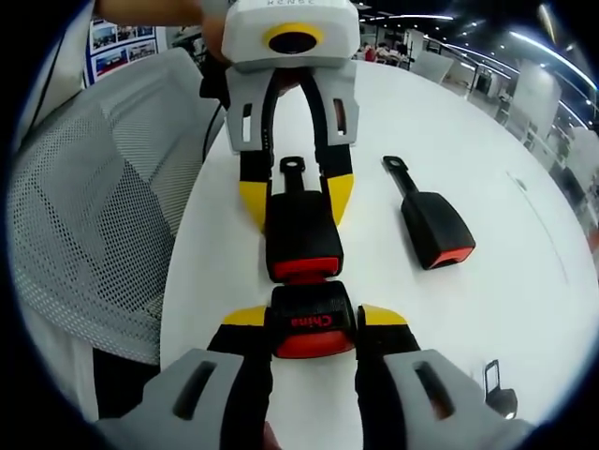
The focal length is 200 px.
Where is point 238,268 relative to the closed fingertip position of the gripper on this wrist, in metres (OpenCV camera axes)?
(-0.057, -0.027, 0.023)

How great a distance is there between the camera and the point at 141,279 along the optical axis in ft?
0.443

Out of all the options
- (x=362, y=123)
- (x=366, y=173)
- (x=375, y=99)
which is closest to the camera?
(x=366, y=173)

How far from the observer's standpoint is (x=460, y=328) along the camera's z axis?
11.1cm

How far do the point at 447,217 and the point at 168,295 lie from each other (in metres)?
0.247

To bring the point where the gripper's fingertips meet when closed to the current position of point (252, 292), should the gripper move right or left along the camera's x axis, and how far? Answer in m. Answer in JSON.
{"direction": "left", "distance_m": 0.043}

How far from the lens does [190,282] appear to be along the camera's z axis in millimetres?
137

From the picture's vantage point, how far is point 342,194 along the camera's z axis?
6.06 inches

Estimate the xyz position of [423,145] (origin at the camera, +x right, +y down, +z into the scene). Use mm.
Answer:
(197, -133, 273)

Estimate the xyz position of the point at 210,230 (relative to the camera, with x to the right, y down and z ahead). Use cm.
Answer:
(-8.9, 0.5, 17.1)

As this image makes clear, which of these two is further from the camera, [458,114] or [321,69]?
[458,114]

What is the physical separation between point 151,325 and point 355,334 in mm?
159

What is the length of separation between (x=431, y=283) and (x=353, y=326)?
89 millimetres

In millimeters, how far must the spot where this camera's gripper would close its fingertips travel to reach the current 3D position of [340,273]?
36

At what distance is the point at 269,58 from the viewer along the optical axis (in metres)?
0.087

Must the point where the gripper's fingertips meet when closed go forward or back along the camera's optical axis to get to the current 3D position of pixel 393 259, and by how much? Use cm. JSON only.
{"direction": "forward", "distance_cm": 3.0}

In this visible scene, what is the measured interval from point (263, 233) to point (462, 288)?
0.624 ft

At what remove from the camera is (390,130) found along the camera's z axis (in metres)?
0.294

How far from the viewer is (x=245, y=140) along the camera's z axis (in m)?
0.124

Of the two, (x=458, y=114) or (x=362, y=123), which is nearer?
(x=362, y=123)

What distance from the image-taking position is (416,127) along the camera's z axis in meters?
0.310

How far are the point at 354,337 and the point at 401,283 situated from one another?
0.066 m

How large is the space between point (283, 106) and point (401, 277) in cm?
38.7

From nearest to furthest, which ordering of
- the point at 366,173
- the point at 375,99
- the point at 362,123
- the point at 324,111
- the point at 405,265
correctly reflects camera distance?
the point at 324,111 < the point at 405,265 < the point at 366,173 < the point at 362,123 < the point at 375,99

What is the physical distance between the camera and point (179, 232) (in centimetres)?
16.7

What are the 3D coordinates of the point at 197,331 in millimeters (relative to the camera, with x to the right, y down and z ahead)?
(-78, 77, 113)

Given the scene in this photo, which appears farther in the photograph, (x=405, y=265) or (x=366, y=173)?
(x=366, y=173)
